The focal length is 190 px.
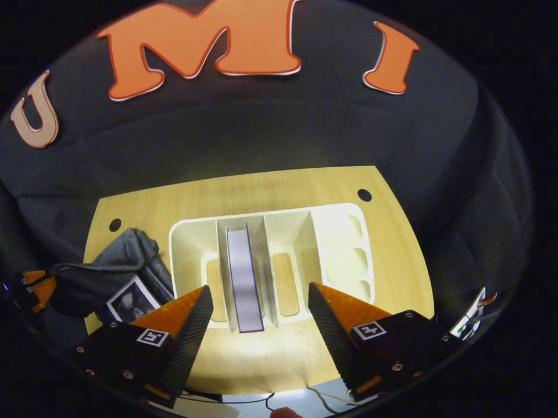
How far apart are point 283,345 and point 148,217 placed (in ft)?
1.86

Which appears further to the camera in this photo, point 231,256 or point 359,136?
point 359,136

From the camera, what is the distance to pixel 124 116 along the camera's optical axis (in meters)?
0.24

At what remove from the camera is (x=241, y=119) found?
14.53 inches

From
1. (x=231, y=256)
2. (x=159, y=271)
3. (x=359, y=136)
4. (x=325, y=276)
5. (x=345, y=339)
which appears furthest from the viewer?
(x=359, y=136)

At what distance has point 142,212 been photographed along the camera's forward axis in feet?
1.60

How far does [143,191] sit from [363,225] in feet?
2.22

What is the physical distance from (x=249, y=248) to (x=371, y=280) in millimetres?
233

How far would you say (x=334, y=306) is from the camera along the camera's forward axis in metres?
0.10

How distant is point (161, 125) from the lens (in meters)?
0.31

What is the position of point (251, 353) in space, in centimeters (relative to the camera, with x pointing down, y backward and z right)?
(36.9, -29.5, -4.6)

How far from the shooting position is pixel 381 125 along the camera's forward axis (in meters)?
0.45

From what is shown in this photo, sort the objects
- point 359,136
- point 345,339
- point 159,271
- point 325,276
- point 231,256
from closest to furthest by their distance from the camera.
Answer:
point 345,339, point 231,256, point 325,276, point 159,271, point 359,136

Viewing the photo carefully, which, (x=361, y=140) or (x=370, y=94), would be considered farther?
(x=361, y=140)

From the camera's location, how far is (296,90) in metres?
0.32

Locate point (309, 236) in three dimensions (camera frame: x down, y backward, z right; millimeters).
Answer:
(57, -339, 57)

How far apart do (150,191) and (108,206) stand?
20.4cm

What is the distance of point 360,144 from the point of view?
52.5 cm

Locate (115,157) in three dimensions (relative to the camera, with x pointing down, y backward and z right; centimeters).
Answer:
(-16.8, -33.9, -43.2)

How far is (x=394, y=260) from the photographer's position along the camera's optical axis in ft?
1.48

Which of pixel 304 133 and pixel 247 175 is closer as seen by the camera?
pixel 304 133

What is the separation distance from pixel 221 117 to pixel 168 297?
48.2 cm

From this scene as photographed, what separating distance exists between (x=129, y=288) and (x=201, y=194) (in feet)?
1.27
